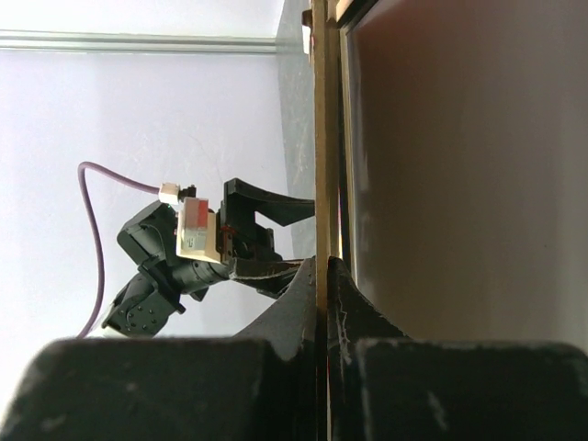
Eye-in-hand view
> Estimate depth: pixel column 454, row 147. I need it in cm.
22.6 centimeters.
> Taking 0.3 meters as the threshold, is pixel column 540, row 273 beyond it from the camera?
No.
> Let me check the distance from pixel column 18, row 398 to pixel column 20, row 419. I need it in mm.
2 millimeters.
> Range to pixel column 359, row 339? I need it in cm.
7.5 centimeters.
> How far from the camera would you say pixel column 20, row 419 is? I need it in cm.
3.2 centimeters.
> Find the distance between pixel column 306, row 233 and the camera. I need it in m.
0.706 meters.
